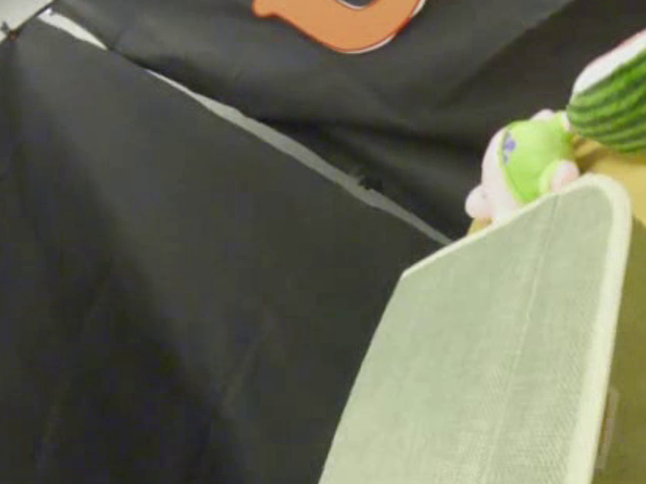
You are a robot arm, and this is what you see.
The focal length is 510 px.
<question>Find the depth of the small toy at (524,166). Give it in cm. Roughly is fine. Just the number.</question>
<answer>57</answer>
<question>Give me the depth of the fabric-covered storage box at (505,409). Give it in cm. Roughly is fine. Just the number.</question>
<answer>17</answer>
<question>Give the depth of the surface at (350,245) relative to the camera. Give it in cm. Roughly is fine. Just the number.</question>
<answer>116</answer>
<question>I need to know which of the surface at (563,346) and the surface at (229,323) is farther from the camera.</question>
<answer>surface at (229,323)</answer>
